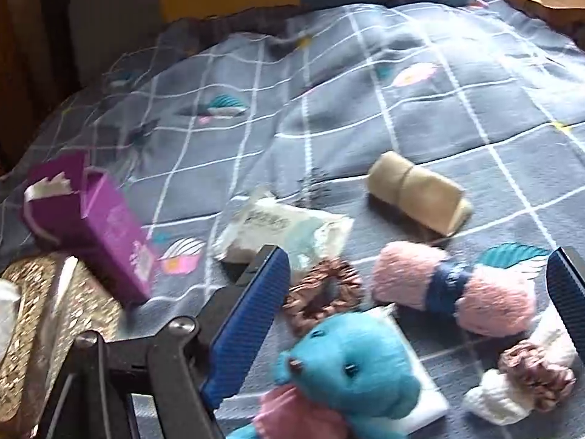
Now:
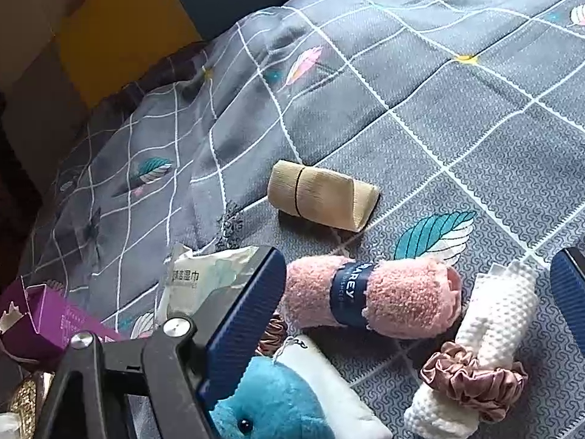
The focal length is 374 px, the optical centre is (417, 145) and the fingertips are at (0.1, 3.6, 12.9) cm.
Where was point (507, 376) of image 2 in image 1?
[567, 373]
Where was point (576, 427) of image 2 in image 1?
out of view
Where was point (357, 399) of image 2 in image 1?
[426, 373]
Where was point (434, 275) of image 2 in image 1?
[524, 287]
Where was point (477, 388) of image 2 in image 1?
[548, 377]
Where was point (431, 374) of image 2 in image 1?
[514, 360]
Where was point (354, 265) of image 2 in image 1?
[453, 262]
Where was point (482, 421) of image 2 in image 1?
[535, 408]
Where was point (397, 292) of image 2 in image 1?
[494, 291]
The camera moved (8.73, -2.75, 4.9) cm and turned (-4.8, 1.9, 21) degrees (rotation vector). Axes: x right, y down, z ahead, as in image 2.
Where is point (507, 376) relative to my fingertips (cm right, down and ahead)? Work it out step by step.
Same point in image 1: (567, 373)
Lens distortion: large, but it has little effect on this depth
Without the rotation = (567, 373) rotated by (4.8, -1.9, -21) degrees = (610, 268)
Disparity in y = 268 − 376 = -108 px
Pixels from centre = 268 − 145 = 123 px
Depth = (focal length × move down − pixels from centre × move ahead) / disparity = (374 × (-2.75) − 123 × 4.9) / (-108) = (-1028.5 − 602.7) / (-108) = -1631.2 / (-108) = 15.1 cm
Right of the camera ≈ 4.3 cm
Down from the camera ≈ 11.1 cm
Offset = (right, down, depth) − fingertips = (4.3, 11.1, 15.1) − (0.1, 3.6, 12.9) = (4.2, 7.5, 2.2) cm
Between the fingers? no
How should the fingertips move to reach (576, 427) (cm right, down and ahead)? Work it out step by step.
Same point in image 1: out of view, so can't triangulate
Depth by eye ≈ 14.4 cm
Right of the camera ≈ 8.5 cm
Down from the camera ≈ 15.2 cm
Offset = (right, down, depth) − fingertips = (8.5, 15.2, 14.4) − (0.1, 3.6, 12.9) = (8.4, 11.6, 1.5) cm
Between the fingers? no
